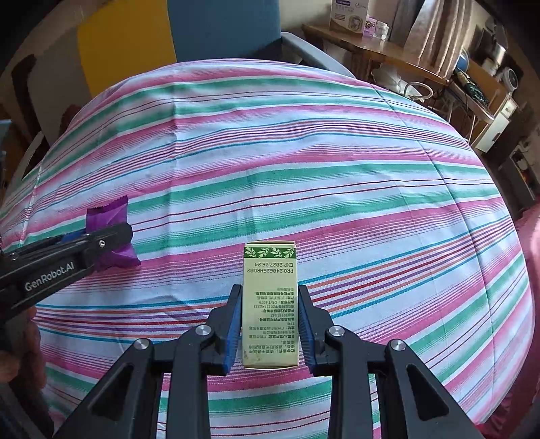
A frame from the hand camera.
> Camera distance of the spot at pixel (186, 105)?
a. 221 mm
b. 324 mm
a.
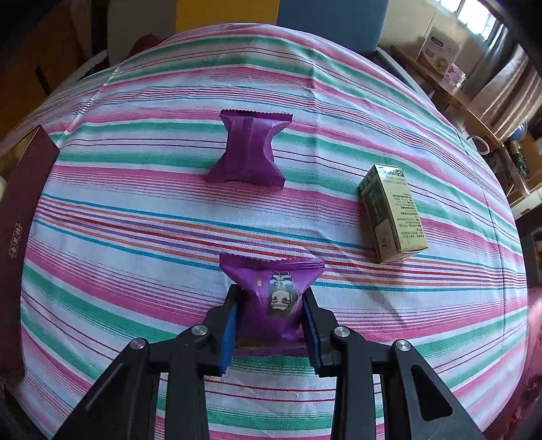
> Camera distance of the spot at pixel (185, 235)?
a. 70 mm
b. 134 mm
b.
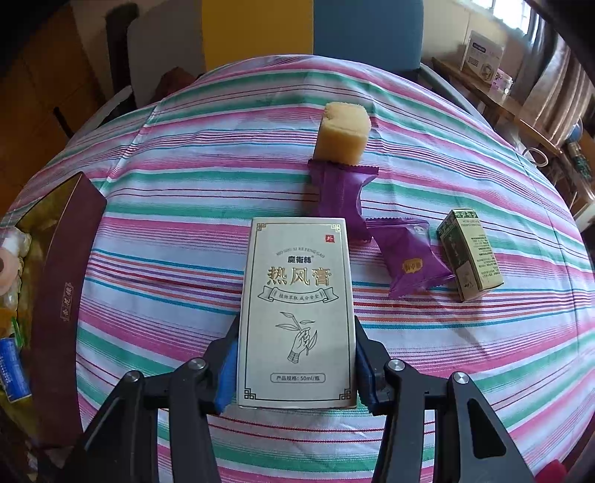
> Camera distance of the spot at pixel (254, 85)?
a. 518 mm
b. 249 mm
b.
